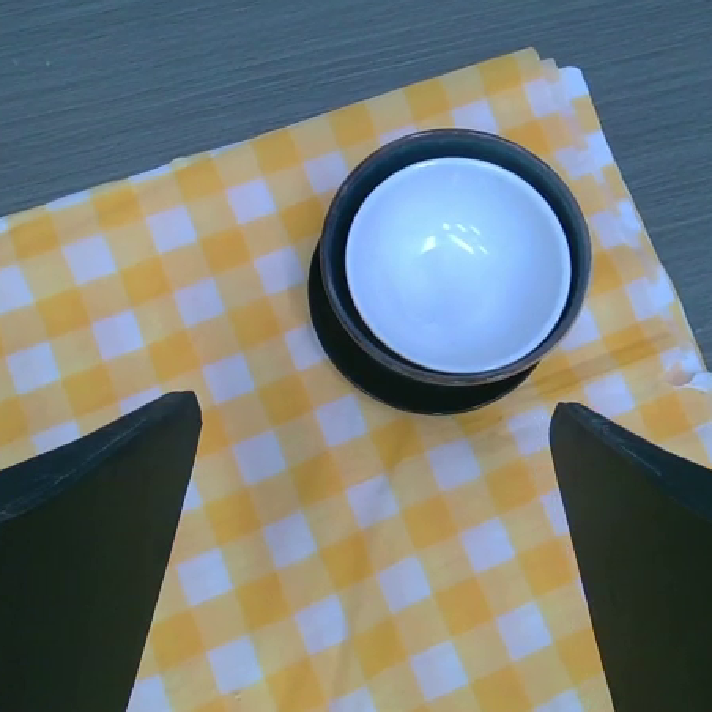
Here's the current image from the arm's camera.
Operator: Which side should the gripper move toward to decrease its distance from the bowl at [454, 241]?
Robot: right
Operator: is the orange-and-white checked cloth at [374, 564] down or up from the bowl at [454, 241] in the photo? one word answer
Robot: down
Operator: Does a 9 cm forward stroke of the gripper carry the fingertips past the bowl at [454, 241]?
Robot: nope
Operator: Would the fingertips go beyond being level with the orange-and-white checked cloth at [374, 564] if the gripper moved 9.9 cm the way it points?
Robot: yep
